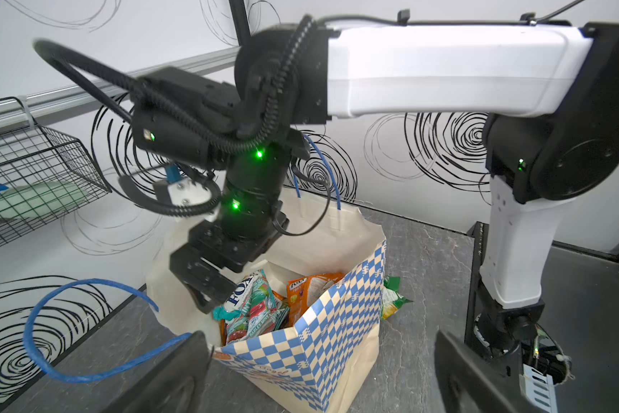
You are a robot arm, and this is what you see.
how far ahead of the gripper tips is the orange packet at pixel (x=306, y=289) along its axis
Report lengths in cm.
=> About 25.2 cm.
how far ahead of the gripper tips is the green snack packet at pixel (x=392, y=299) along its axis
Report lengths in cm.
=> About 27.9 cm.
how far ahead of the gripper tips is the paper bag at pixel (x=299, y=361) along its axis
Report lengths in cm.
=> About 8.4 cm.
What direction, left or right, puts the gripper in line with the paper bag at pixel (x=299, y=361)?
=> For the paper bag at pixel (x=299, y=361), it's left.
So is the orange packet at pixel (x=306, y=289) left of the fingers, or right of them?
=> I'm going with left.
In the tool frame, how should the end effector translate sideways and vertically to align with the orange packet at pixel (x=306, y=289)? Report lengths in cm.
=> Move the gripper 2.3 cm left and 22.4 cm down.
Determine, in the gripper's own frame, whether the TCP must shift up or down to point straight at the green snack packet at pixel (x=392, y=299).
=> Move the gripper down.
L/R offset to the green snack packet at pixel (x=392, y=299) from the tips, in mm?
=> 142 mm right or so.
